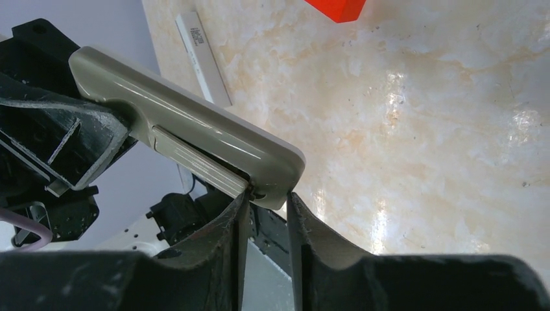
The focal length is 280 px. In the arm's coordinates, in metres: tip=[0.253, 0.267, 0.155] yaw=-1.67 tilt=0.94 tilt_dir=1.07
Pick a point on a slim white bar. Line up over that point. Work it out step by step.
Slim white bar: pixel (202, 59)
Going straight down, the gripper lands at: (407, 127)
Gap right in the picture: about -0.318 m
Gap up in the picture: about 0.002 m
Picture right, in the arm's axes = (cos(yaw), sin(yaw)) = (cos(-1.67), sin(-1.67)) = (-0.099, -0.995)
Picture up, in the arm's axes = (-sin(yaw), cos(yaw)) = (0.995, -0.099)
Move = gap right * picture right + gap up * picture up = -0.318 * (-0.099, -0.995) + 0.002 * (0.995, -0.099) = (0.033, 0.316) m
Goal = tip + move = (0.253, 0.267) + (0.033, 0.316) = (0.286, 0.583) m
Distance to move = sqrt(0.033^2 + 0.316^2) = 0.318 m
Lined up to begin with (within 0.02 m)? 0.318 >= 0.02, so no
